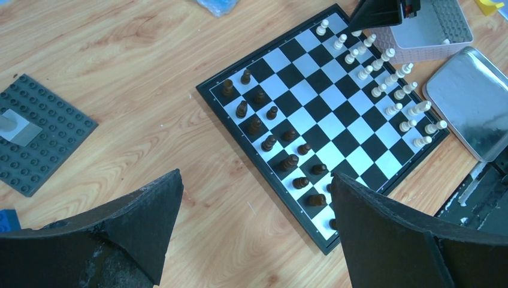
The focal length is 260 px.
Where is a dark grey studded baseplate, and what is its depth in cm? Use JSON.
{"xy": [30, 162], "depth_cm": 34.5}
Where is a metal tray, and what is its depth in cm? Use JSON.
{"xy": [466, 88], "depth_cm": 50.7}
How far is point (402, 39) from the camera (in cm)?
51.4
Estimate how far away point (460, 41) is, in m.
0.504
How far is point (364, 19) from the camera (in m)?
0.413
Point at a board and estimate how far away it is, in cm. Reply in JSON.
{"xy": [327, 105], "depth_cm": 42.8}
